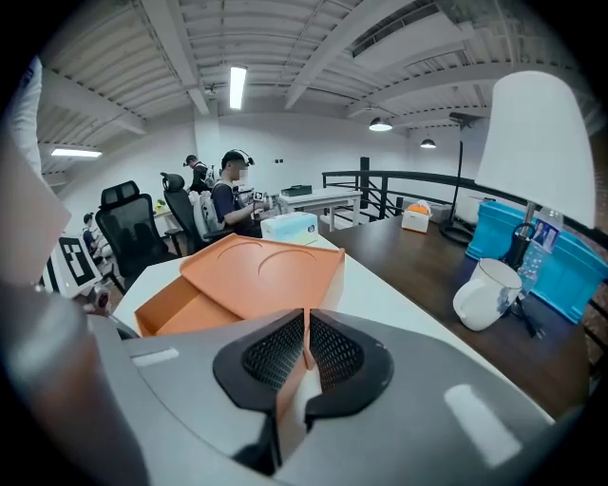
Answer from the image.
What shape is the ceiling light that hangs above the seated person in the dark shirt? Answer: A long, narrow rectangle
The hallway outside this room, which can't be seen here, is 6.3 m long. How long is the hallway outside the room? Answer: 6.3 m
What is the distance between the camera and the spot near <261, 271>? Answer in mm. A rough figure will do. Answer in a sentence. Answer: The spot near <261, 271> sits about 195 millimeters away.
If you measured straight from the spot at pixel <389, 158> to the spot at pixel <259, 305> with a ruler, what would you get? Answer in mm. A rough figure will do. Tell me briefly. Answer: Around 5737 millimeters.
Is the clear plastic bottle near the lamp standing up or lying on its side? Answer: The bottle is standing upright.
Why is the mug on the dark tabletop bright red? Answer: The mug isn't red; it's white.
